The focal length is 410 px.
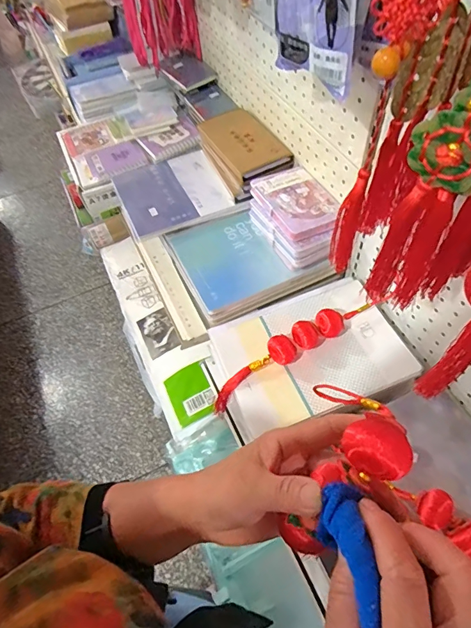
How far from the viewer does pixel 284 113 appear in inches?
27.10

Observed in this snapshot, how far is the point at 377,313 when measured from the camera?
2.050 ft

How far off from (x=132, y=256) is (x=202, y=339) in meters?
0.43

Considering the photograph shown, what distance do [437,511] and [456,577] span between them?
287 millimetres

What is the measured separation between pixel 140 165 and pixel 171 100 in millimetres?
199

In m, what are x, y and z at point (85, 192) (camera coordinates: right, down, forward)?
(-0.297, -0.242, 0.812)

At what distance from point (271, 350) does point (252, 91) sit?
1.646ft

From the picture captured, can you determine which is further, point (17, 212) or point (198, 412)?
point (17, 212)

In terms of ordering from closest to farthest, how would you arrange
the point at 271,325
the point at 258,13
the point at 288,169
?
the point at 258,13
the point at 271,325
the point at 288,169

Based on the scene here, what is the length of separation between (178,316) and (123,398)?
852mm

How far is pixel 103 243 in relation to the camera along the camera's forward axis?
1.09 metres

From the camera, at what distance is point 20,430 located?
139.9 centimetres

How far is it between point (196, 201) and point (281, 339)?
1.060 feet

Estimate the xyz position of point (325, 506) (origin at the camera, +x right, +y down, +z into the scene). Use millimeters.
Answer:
(50, 108, 230)

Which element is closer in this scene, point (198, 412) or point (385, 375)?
point (385, 375)

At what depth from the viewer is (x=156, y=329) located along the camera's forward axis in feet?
2.95

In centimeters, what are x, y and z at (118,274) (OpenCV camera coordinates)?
(-28.7, -9.7, 100.8)

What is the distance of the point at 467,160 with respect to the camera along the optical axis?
26.0cm

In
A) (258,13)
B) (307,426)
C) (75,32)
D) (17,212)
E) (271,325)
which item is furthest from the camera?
(17,212)

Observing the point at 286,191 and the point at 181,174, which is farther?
the point at 181,174

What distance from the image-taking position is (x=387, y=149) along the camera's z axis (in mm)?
356

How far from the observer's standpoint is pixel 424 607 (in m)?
0.19

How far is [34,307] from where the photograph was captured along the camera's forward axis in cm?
167.2
